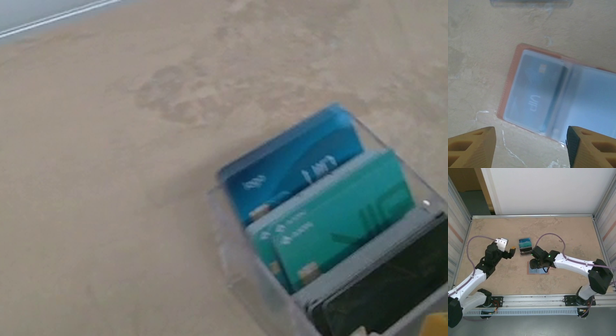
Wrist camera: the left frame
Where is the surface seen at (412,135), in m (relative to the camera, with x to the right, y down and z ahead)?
(0.132, -0.023, 0.379)

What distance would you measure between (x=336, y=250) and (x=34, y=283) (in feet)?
0.590

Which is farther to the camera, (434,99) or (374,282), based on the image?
(434,99)

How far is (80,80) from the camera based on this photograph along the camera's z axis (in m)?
0.430

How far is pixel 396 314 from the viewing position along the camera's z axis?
0.262 m

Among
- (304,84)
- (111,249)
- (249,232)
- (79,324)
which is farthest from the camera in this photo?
(304,84)

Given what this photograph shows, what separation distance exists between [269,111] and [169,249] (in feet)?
0.465

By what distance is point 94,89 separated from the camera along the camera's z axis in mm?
421

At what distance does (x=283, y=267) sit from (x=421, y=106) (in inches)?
8.15

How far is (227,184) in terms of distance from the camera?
0.264 meters

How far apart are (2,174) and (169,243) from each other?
0.143 metres

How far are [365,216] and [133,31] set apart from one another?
298mm

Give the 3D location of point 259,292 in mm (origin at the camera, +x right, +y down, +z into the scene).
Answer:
(17, 63, 263)

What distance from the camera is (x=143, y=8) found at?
0.499 m

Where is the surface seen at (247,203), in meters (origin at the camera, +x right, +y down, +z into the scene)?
(0.012, 0.018, 0.267)

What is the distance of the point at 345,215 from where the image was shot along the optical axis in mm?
271

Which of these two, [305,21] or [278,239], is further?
[305,21]

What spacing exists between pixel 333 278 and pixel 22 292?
0.183 meters

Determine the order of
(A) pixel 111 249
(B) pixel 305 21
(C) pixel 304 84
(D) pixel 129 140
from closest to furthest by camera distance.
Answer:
1. (A) pixel 111 249
2. (D) pixel 129 140
3. (C) pixel 304 84
4. (B) pixel 305 21

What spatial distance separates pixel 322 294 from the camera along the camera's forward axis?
0.241 meters

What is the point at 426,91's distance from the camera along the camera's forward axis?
0.409 m

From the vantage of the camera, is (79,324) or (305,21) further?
(305,21)

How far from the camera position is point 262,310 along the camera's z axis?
11.00 inches
